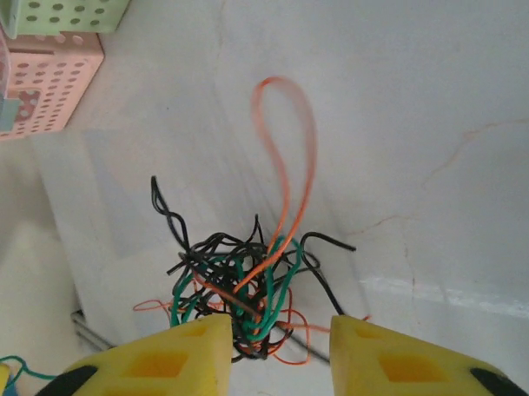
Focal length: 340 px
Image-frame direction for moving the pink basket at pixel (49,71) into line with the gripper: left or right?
right
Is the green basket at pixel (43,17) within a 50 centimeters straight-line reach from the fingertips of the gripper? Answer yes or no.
Yes
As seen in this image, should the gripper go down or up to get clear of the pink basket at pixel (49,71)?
down
